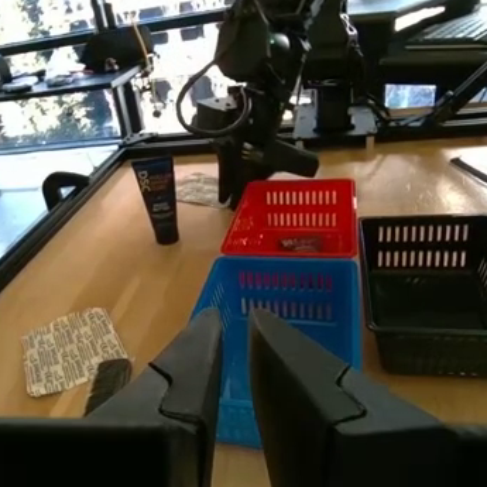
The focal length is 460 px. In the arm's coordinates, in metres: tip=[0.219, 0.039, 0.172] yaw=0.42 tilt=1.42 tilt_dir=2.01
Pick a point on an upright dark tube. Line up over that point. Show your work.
Upright dark tube: at (154, 202)
Where the gripper would land: below the picture
Gap right in the picture ≈ -0.067 m
Gap up in the picture ≈ 0.397 m
Picture right, in the arm's axes = (cos(yaw), sin(yaw)) = (cos(0.42), sin(0.42)) = (0.913, 0.408)
Picture up, in the arm's axes = (-sin(yaw), cos(yaw)) = (-0.408, 0.913)
Move = gap right × picture right + gap up × picture up = -0.067 × (0.913, 0.408) + 0.397 × (-0.408, 0.913) = (-0.223, 0.335) m
Goal = tip + move = (0.219, 0.039) + (-0.223, 0.335) = (-0.004, 0.374) m
Length of the move = √((-0.223)² + 0.335²) = 0.402 m
Lined up before moving (within 0.02 m)? 0.402 ≥ 0.02, so no
